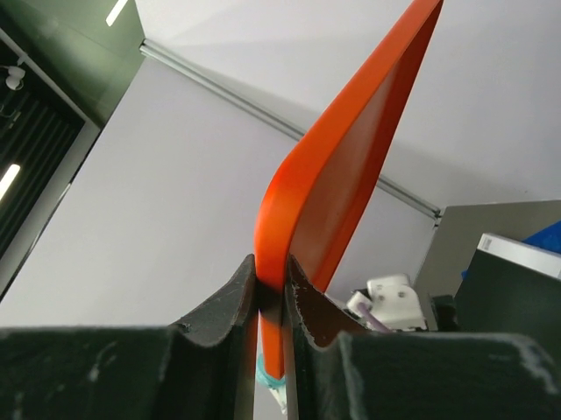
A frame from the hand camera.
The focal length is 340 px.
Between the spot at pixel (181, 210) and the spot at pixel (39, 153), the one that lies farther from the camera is the spot at pixel (39, 153).
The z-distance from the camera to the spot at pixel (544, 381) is 3.1 cm.
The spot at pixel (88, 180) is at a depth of 85.2 cm.
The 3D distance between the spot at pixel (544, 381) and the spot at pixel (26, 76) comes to 346.5 cm.
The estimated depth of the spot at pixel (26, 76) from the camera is 264.6 cm.
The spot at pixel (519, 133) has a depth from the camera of 56.0 cm.
